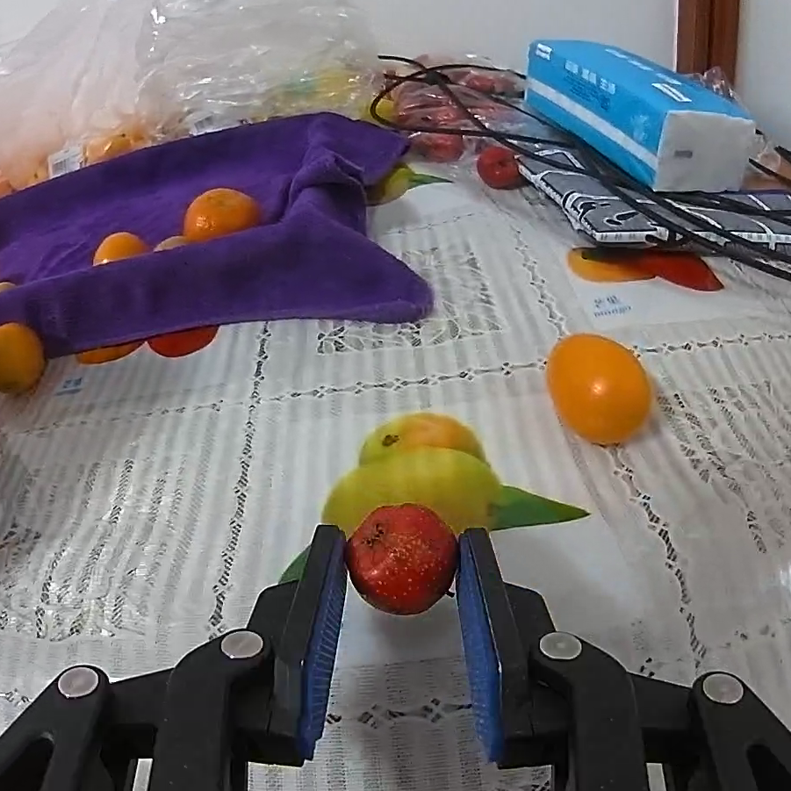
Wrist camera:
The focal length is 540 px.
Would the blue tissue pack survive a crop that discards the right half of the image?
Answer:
no
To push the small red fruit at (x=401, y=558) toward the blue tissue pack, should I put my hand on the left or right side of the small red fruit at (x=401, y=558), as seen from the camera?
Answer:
left
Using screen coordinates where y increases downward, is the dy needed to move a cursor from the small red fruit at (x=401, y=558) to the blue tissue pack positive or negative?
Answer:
negative
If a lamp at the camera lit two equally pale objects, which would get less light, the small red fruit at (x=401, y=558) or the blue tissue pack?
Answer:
the blue tissue pack
